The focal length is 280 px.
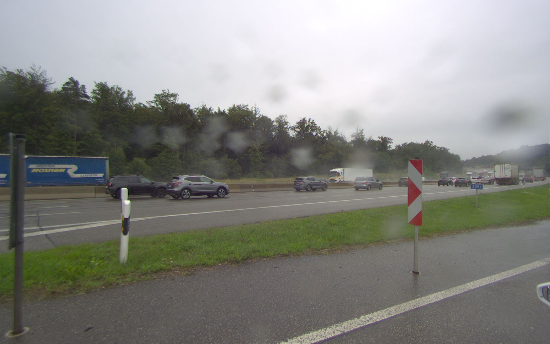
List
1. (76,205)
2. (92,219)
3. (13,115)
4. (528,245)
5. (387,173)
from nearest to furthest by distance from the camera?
(387,173) → (528,245) → (92,219) → (76,205) → (13,115)

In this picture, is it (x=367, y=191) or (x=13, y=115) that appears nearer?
(x=367, y=191)

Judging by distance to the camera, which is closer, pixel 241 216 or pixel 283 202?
pixel 241 216

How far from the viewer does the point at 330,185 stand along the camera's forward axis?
39.8 meters

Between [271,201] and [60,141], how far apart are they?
203 ft

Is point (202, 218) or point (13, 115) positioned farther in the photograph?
point (13, 115)

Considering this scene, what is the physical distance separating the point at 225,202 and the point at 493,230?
10.1 m

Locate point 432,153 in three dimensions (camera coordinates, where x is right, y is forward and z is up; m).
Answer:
(2.38, 4.32, 0.30)

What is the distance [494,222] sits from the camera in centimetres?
922

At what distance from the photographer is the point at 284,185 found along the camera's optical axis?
34068 millimetres

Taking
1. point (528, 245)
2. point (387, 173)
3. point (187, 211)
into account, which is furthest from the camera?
point (187, 211)

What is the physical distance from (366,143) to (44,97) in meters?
87.1

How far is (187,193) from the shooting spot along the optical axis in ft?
61.5

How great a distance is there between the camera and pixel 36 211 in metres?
10.8

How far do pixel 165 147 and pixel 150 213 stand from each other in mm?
64766

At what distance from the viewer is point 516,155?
22.9ft

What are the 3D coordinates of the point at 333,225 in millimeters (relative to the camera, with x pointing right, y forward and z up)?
(1572, 7935, -1378)

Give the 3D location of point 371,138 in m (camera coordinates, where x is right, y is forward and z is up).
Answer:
(1.56, 4.68, 0.58)

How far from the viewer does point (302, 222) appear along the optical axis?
25.3 feet

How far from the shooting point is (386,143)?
4665mm

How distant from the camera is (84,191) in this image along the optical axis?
20.8 metres

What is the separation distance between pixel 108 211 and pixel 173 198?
7.52m

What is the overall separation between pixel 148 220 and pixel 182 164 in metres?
71.4
